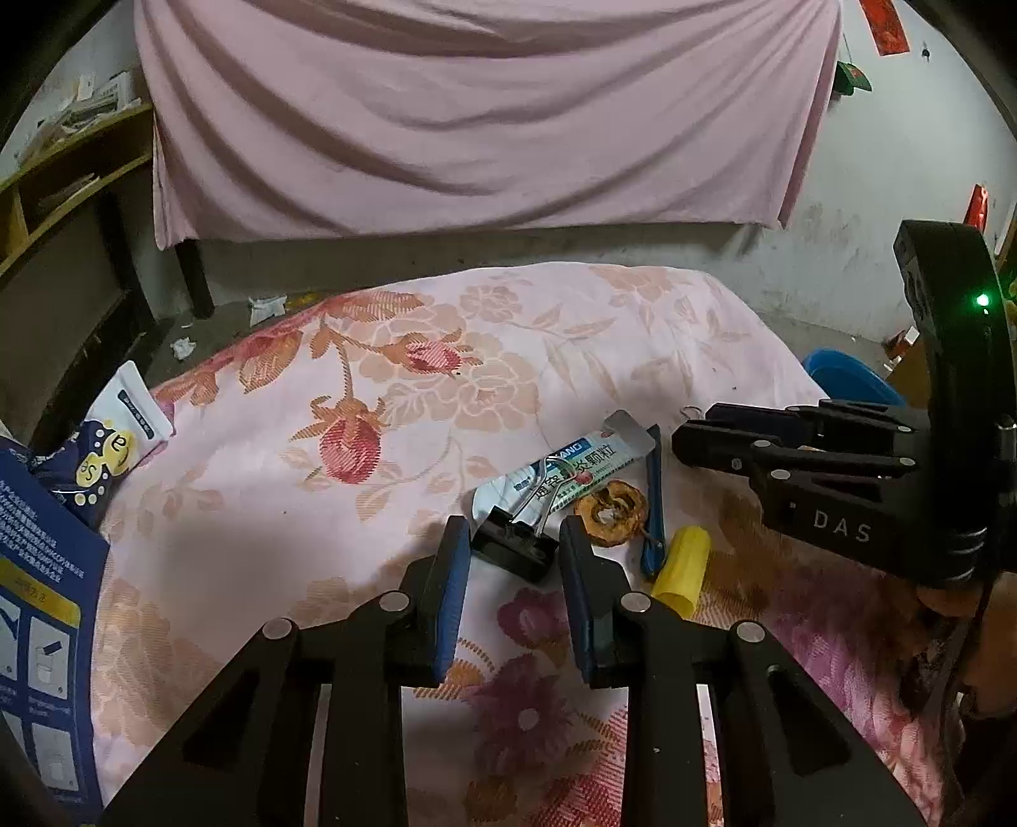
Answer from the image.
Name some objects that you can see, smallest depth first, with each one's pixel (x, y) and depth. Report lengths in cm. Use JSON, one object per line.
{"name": "yellow plastic cylinder", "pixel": [678, 585], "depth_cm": 10.2}
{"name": "blue plastic stick", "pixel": [653, 555], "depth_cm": 11.8}
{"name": "pink cloth", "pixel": [330, 449], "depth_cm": 13.6}
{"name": "blue white snack packet", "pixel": [620, 441], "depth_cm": 15.8}

